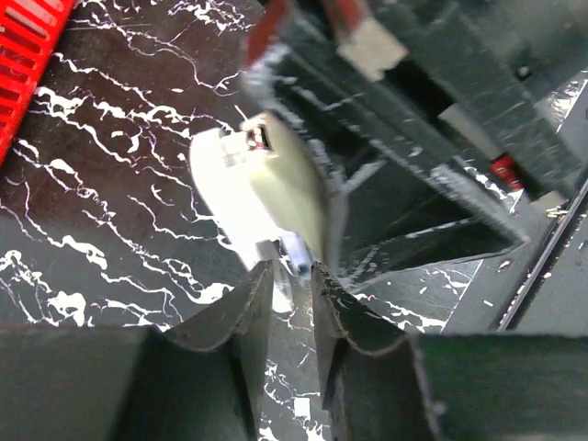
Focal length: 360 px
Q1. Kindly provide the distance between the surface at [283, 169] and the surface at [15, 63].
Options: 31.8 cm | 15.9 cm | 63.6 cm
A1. 31.8 cm

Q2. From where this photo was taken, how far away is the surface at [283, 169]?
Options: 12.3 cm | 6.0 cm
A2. 12.3 cm

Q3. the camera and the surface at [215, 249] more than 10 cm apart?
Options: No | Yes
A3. Yes

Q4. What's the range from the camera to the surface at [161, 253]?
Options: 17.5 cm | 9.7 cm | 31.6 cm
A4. 31.6 cm

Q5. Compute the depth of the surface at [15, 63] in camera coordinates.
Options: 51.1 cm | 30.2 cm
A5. 30.2 cm

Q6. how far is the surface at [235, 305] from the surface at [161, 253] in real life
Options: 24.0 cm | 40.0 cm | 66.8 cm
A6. 24.0 cm

